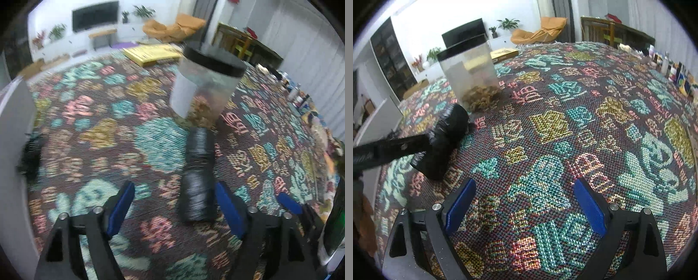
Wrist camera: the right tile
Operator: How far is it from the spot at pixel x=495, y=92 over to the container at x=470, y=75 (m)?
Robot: About 0.058m.
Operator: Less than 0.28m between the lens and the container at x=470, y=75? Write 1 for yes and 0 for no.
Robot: 1
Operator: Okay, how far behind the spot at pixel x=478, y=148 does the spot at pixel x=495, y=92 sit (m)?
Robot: Just about 0.055m.
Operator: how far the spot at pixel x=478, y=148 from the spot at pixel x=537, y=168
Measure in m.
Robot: About 0.080m.
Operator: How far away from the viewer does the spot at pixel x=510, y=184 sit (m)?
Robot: Roughly 0.128m from the viewpoint.
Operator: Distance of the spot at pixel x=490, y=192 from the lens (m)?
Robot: 0.125m from the camera.
